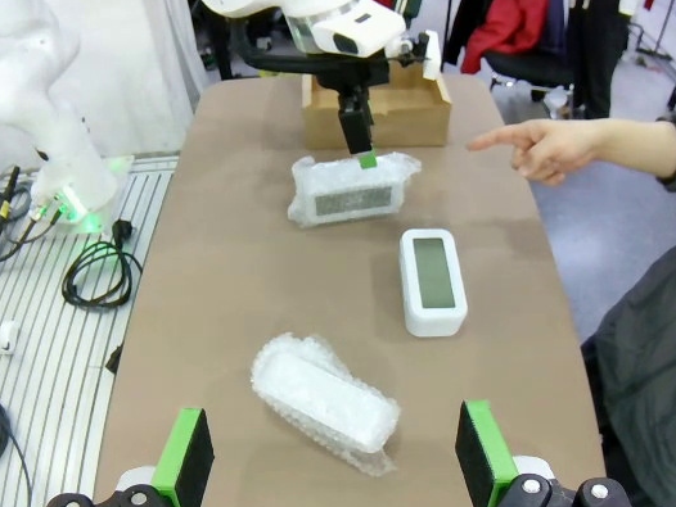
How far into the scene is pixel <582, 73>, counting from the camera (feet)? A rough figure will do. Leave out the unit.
7
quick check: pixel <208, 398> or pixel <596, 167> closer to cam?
pixel <208, 398>
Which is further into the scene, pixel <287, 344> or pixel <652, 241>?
pixel <652, 241>
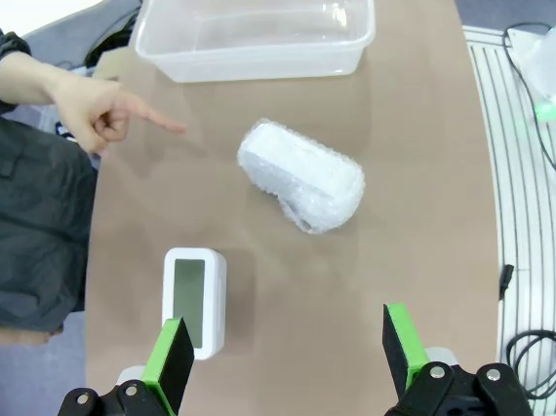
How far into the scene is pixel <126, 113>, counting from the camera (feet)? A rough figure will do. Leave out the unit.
1
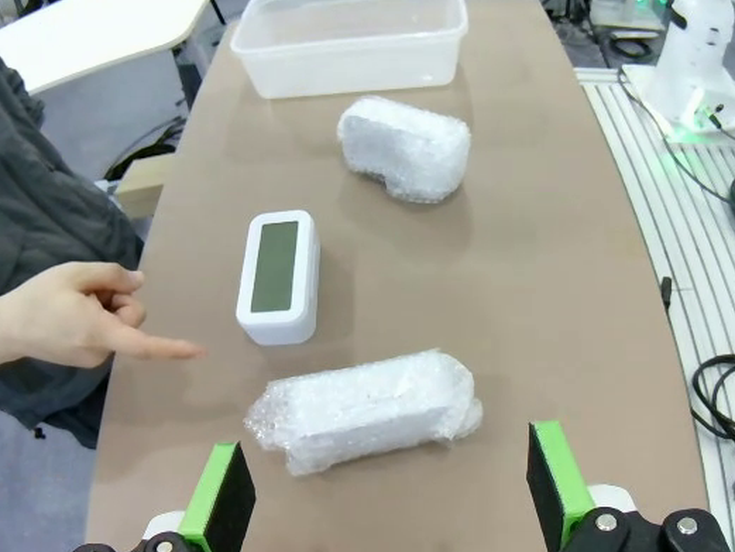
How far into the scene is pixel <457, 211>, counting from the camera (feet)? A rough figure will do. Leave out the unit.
2
